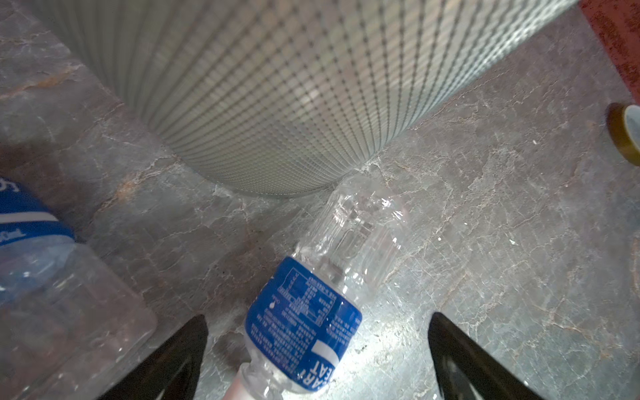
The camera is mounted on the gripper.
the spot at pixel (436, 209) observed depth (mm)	234
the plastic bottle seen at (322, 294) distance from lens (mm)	125
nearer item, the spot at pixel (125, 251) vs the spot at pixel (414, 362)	spot at pixel (125, 251)
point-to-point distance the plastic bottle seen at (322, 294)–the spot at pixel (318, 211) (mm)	86
